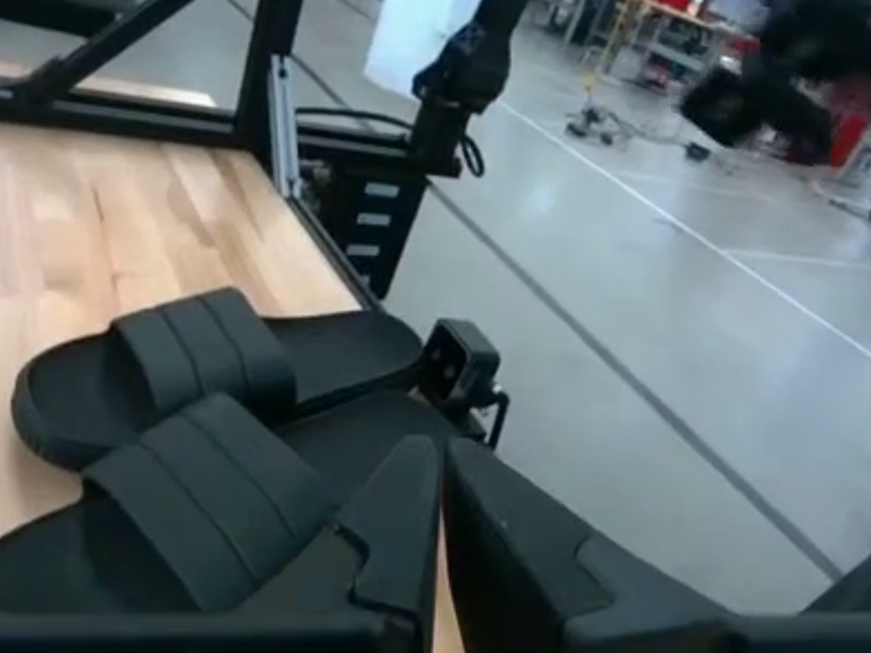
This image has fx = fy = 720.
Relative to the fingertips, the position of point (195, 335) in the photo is higher.
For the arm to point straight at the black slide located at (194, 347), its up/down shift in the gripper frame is 6 cm down.
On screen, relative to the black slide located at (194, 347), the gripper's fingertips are lower.
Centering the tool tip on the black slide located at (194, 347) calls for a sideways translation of 10 cm to the left.
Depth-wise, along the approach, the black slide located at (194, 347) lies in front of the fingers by 23 cm.
